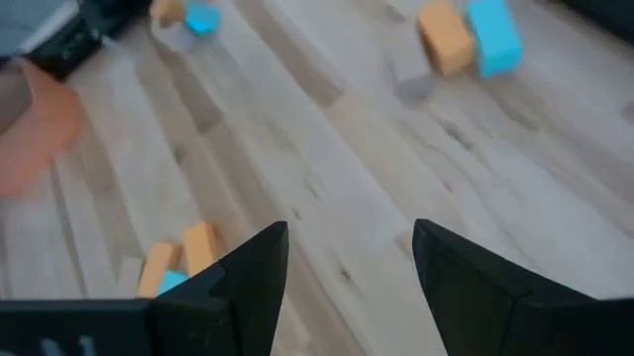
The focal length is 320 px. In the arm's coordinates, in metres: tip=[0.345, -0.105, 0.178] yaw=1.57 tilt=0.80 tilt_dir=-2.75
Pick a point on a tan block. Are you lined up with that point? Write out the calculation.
Tan block: at (199, 236)
Spot straight below the gripper: (412, 276)
Offset right in the picture ~ -0.209 m
Offset up in the picture ~ 0.044 m
Picture right, in the arm's axes = (cos(yaw), sin(yaw)) = (cos(1.57), sin(1.57)) = (0.001, 1.000)
Picture up, in the arm's axes = (-sin(yaw), cos(yaw)) = (-1.000, 0.001)
Move = offset right * picture right + offset up * picture up = -0.209 * (0.001, 1.000) + 0.044 * (-1.000, 0.001) = (-0.044, -0.209) m
Goal = tip + move = (0.345, -0.105) + (-0.044, -0.209) = (0.301, -0.314) m
Length of the move = sqrt((-0.044)**2 + (-0.209)**2) = 0.214 m
Lined up (within 0.02 m)? 0.214 >= 0.02, so no
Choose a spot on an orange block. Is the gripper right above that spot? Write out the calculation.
Orange block: at (450, 41)
Spot straight below the gripper: (412, 276)
Offset right in the picture ~ 0.056 m
Offset up in the picture ~ 0.195 m
Picture right, in the arm's axes = (cos(yaw), sin(yaw)) = (cos(1.57), sin(1.57)) = (0.001, 1.000)
Picture up, in the arm's axes = (-sin(yaw), cos(yaw)) = (-1.000, 0.001)
Move = offset right * picture right + offset up * picture up = 0.056 * (0.001, 1.000) + 0.195 * (-1.000, 0.001) = (-0.195, 0.056) m
Goal = tip + move = (0.345, -0.105) + (-0.195, 0.056) = (0.150, -0.049) m
Length of the move = sqrt((-0.195)**2 + 0.056**2) = 0.203 m
Lined up (within 0.02 m)? 0.203 >= 0.02, so no
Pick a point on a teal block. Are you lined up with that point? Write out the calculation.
Teal block: at (500, 48)
Spot straight below the gripper: (412, 276)
Offset right in the picture ~ 0.093 m
Offset up in the picture ~ 0.176 m
Picture right, in the arm's axes = (cos(yaw), sin(yaw)) = (cos(1.57), sin(1.57)) = (0.001, 1.000)
Picture up, in the arm's axes = (-sin(yaw), cos(yaw)) = (-1.000, 0.001)
Move = offset right * picture right + offset up * picture up = 0.093 * (0.001, 1.000) + 0.176 * (-1.000, 0.001) = (-0.176, 0.093) m
Goal = tip + move = (0.345, -0.105) + (-0.176, 0.093) = (0.169, -0.012) m
Length of the move = sqrt((-0.176)**2 + 0.093**2) = 0.199 m
Lined up (within 0.02 m)? 0.199 >= 0.02, so no
